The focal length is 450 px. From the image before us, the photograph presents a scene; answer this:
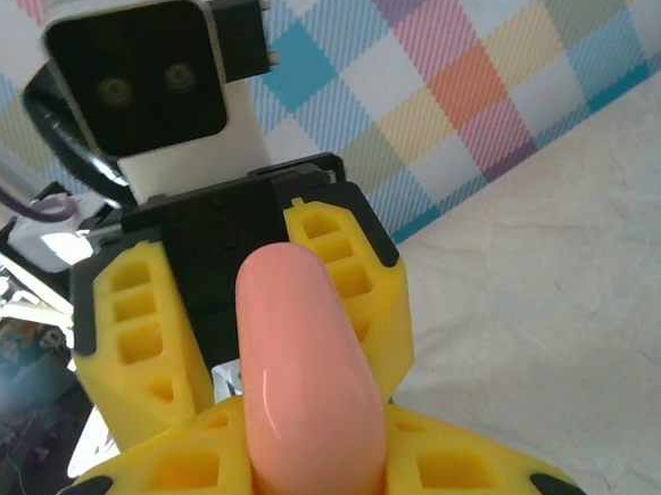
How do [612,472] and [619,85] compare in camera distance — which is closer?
[612,472]

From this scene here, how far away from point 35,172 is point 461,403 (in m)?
0.66

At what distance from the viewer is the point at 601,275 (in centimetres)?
44.6

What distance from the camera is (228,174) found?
0.17m

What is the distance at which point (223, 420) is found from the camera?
0.260ft

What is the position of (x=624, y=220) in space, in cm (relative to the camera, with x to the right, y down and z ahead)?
(30.5, -2.8, 47.5)

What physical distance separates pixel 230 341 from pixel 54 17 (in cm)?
10.4

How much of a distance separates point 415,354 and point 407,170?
0.991 ft

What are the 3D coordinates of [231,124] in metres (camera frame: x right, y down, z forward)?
(-0.035, -0.043, 0.157)

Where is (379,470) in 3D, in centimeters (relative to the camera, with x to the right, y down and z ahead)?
(0.7, 3.2, 6.3)

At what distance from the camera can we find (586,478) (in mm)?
336

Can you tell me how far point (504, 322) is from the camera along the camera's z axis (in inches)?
18.87

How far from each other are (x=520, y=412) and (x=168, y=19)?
41.4 centimetres

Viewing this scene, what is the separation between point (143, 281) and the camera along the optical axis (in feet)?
0.41

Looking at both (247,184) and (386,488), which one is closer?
(386,488)

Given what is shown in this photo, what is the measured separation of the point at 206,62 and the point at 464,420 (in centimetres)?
41.0

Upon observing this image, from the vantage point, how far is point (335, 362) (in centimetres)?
6.7

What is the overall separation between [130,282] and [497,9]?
63.6 cm

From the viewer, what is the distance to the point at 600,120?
60.5cm

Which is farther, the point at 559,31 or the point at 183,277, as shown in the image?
the point at 559,31

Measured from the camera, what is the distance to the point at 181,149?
15.4 centimetres

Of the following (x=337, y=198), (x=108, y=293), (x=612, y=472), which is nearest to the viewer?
(x=108, y=293)

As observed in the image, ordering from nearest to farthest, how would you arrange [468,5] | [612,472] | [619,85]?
[612,472]
[468,5]
[619,85]
